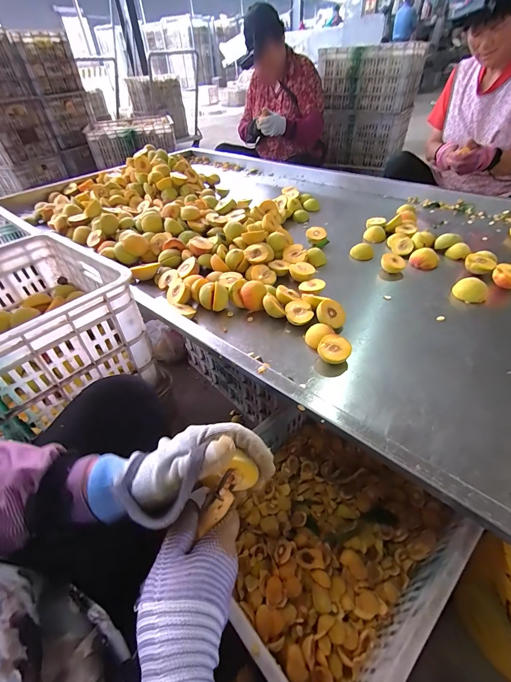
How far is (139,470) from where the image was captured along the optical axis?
28.2cm

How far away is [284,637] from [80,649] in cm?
33.8

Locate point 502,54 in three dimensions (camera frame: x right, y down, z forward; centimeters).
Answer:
(81.8, -95.0, 99.4)

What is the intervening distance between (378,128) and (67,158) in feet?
6.171

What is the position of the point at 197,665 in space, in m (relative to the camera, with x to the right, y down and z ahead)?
(-0.040, 0.221, 0.204)

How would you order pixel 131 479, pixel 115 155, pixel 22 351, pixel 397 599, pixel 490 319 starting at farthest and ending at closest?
pixel 115 155
pixel 490 319
pixel 397 599
pixel 22 351
pixel 131 479

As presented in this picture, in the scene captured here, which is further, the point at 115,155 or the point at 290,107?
the point at 115,155

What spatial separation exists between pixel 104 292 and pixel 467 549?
0.660 metres

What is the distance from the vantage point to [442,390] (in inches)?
19.55

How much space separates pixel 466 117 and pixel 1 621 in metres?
1.722

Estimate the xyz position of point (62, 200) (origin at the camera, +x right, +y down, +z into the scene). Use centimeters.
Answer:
(-72.6, -52.6, 112.8)

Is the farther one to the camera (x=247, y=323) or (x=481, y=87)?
(x=481, y=87)

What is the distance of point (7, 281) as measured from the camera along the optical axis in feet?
2.105

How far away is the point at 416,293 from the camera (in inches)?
26.88

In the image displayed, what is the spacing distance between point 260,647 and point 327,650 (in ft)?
0.461

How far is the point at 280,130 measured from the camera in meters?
1.478

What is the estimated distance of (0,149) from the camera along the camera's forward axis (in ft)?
5.277

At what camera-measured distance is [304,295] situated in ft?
2.146

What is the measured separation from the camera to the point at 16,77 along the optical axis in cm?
151.0

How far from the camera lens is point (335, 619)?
18.31 inches

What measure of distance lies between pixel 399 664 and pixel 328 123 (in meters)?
2.195

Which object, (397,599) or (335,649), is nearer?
(335,649)

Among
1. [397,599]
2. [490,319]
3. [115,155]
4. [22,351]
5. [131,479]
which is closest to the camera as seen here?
[131,479]
